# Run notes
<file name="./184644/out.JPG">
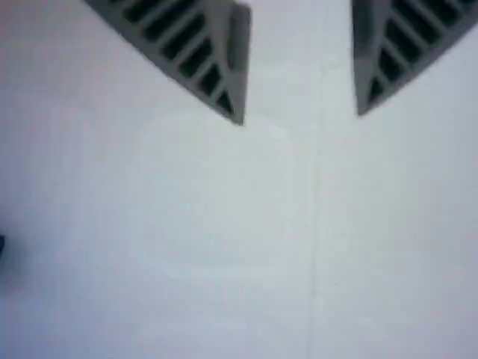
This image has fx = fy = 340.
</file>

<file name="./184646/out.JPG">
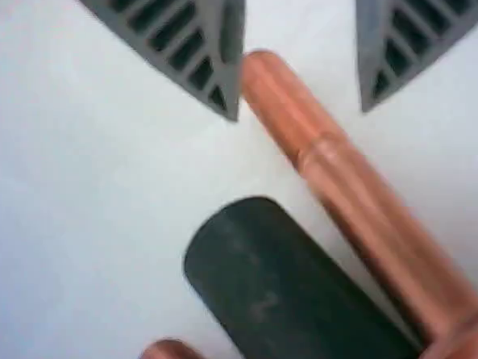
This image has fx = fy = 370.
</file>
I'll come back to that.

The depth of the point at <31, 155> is 11.5 cm.
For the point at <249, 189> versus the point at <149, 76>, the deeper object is the point at <249, 189>.
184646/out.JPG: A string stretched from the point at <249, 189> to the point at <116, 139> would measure 5.1 cm.
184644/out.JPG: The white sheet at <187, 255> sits 24.1 cm from the camera.
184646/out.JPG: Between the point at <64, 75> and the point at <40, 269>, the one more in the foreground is the point at <64, 75>.
